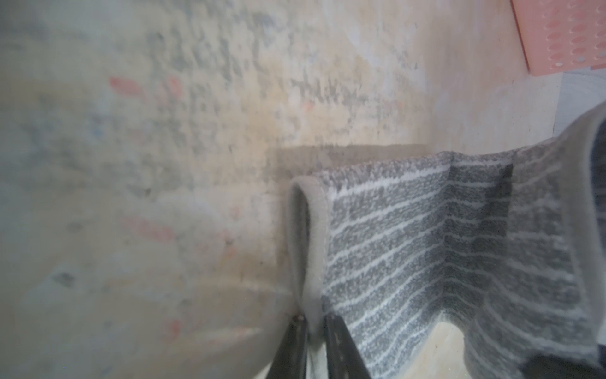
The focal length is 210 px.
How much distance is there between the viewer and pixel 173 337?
0.065 metres

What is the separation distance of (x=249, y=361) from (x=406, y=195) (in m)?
0.099

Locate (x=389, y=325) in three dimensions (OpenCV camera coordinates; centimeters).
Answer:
(4.7, 6.9, 12.2)

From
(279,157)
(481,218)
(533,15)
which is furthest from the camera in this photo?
(533,15)

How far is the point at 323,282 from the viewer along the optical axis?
3.35 inches

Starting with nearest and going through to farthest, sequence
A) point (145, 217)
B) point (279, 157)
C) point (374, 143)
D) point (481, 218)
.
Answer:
point (145, 217), point (279, 157), point (374, 143), point (481, 218)

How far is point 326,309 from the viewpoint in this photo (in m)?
0.089

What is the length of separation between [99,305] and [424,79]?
0.549 feet

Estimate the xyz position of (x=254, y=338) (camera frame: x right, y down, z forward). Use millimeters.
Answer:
(-21, 51, 81)

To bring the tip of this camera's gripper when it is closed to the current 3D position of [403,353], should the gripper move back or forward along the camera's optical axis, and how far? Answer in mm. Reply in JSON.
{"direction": "forward", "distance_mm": 43}

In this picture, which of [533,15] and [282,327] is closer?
[282,327]

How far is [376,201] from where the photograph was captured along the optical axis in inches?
3.80

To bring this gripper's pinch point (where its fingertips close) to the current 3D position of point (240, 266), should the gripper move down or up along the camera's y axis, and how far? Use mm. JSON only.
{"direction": "up", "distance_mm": 28}

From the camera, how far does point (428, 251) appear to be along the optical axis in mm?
136

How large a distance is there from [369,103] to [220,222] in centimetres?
8.2

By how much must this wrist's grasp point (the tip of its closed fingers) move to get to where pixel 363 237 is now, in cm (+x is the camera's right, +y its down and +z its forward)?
(2.5, -3.4, 0.1)

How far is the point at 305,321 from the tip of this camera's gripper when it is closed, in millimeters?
9

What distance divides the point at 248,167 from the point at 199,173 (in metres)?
0.015

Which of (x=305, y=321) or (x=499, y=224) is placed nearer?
(x=305, y=321)

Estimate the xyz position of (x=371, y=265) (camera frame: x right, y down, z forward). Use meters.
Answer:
(0.031, 0.031, 0.104)

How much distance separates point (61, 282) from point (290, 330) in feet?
0.216

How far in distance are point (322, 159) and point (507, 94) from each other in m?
0.249

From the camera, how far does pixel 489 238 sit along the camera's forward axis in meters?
0.126

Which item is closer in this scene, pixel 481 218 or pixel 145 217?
pixel 145 217

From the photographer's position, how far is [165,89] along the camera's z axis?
0.181ft

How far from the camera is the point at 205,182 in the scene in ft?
0.209

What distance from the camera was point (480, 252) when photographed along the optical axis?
131 mm
